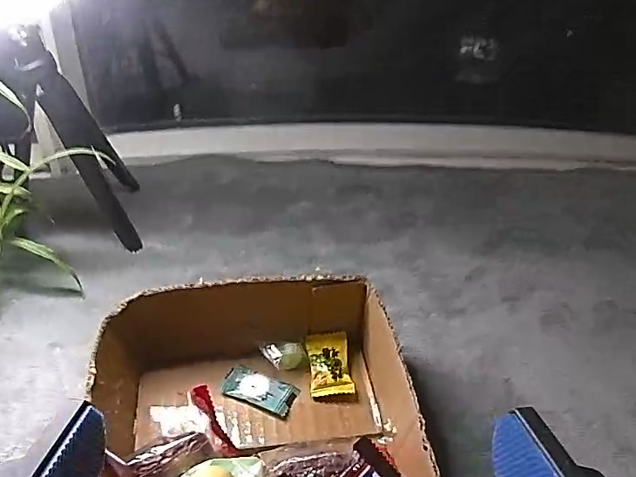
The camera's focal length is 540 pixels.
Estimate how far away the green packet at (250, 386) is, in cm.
35.5
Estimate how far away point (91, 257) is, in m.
0.45
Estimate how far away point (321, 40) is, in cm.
50.7
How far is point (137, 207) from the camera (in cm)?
50.3
